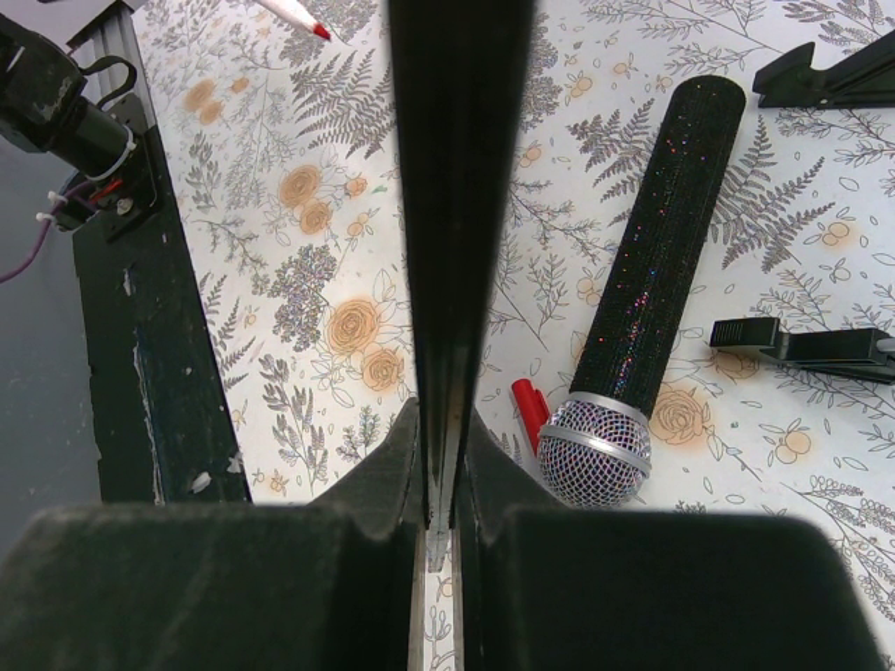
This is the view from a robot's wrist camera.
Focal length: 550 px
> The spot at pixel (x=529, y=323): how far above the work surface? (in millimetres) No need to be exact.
0
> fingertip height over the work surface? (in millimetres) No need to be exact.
149
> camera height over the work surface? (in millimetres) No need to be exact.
282
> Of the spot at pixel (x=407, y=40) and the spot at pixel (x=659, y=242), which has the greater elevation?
spot at pixel (x=407, y=40)
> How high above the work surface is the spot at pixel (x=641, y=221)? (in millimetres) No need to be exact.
36
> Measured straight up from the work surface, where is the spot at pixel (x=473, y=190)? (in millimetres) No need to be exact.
247
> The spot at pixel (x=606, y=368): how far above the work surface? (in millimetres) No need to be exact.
40
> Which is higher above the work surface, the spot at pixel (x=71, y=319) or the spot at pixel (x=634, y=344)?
spot at pixel (x=634, y=344)
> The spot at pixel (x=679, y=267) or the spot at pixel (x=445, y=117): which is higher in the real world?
spot at pixel (x=445, y=117)
